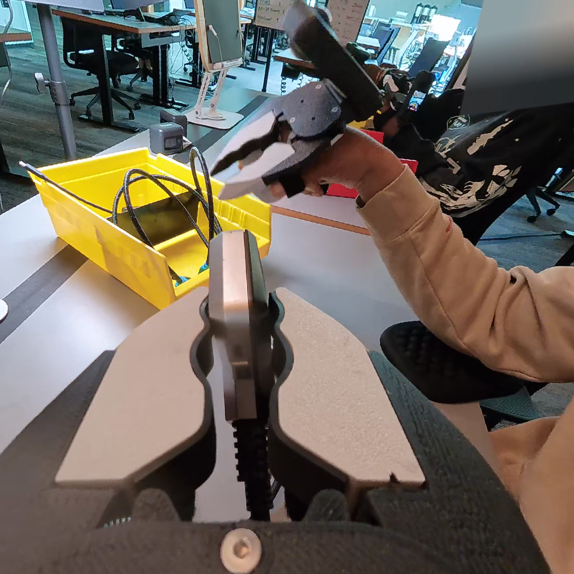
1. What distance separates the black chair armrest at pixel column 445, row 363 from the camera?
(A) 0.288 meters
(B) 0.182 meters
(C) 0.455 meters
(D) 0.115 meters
(C)
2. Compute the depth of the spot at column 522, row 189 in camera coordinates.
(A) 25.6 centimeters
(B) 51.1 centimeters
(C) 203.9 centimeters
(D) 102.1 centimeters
(D)
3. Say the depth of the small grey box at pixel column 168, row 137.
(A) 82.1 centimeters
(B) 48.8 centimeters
(A)
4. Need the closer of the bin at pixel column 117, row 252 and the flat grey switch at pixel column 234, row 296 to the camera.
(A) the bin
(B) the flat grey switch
(B)
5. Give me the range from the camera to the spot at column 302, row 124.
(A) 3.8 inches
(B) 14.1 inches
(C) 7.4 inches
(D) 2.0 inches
(B)
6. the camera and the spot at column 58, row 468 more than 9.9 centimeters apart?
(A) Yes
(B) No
(B)
